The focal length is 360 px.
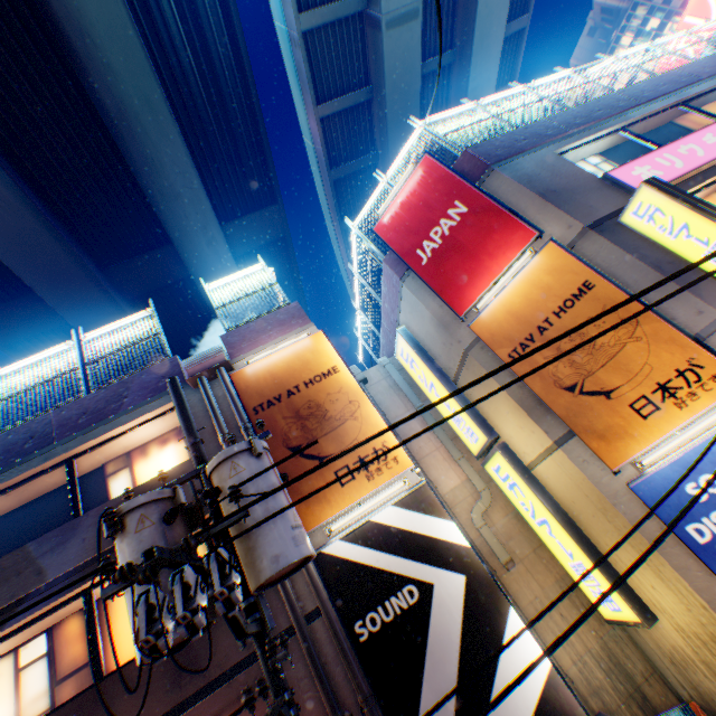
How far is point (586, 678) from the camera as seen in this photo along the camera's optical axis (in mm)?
8422

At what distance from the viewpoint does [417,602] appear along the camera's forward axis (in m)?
6.29

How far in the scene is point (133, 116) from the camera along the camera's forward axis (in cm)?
1464

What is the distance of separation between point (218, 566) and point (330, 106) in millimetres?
21385

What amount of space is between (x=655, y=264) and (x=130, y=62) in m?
18.3

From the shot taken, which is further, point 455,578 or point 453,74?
point 453,74

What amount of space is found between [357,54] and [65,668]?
2426cm

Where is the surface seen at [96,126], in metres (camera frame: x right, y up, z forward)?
(-11.24, 9.94, 15.40)

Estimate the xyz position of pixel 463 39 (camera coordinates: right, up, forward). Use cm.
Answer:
(560, 1685, 1895)

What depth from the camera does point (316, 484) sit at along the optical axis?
294 inches

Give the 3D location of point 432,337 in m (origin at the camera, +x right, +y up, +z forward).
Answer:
(2.22, 0.62, 10.70)

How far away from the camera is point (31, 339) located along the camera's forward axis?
20.8m

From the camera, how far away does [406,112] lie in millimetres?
19438

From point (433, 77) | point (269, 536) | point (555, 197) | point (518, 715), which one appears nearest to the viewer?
point (269, 536)

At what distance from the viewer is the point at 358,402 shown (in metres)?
8.48

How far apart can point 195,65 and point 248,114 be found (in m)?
3.04

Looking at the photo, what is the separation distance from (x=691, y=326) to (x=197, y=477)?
905 centimetres

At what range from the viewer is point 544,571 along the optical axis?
9.63 meters

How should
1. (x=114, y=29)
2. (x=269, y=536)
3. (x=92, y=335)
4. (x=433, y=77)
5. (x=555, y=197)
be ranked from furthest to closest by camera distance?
1. (x=433, y=77)
2. (x=114, y=29)
3. (x=92, y=335)
4. (x=555, y=197)
5. (x=269, y=536)

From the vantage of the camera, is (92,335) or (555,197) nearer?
(555,197)

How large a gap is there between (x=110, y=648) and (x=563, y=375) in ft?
35.4

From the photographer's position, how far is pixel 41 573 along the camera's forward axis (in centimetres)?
694

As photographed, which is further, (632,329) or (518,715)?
(632,329)
